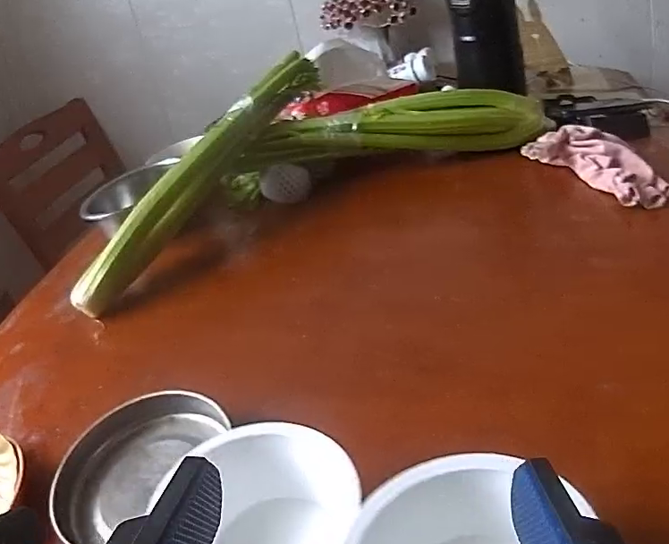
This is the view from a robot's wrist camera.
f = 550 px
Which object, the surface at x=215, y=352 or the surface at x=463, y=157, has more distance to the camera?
the surface at x=463, y=157
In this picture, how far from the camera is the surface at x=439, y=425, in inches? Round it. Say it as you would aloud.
thirteen inches
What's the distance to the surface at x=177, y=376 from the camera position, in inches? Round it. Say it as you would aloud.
seventeen inches
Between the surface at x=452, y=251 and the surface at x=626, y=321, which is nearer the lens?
the surface at x=626, y=321
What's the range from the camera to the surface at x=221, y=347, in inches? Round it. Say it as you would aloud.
eighteen inches
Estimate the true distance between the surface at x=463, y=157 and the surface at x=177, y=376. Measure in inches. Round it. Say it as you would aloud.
seventeen inches
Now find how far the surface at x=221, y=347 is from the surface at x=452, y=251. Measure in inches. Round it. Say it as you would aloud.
nine inches
